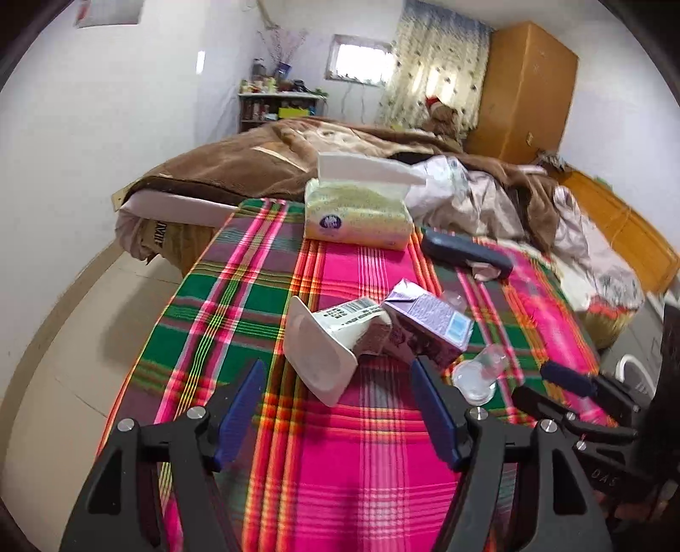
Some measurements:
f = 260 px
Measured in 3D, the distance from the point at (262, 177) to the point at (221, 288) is 334 millimeters.
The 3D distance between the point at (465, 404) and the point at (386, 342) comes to 127 millimeters.
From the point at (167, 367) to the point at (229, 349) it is 53 millimeters.
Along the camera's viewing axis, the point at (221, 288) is 236 millimeters out.
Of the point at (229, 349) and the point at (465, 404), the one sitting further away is the point at (229, 349).
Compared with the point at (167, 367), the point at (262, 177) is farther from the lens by 312 millimeters.
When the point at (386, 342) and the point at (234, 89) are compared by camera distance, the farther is the point at (234, 89).
